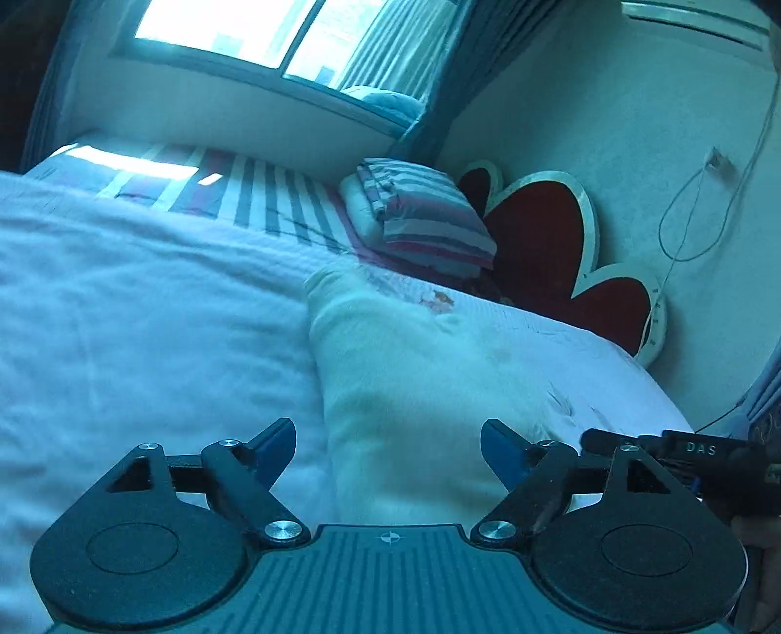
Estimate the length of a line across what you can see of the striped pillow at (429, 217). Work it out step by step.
Physical size ≈ 52.5 cm
Endpoints: (366, 196), (492, 239)
Size in pixels = sqrt((492 - 366)^2 + (239 - 196)^2) = 133 px
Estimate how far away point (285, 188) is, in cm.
140.7
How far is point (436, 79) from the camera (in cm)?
147.3
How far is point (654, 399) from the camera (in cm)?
62.1
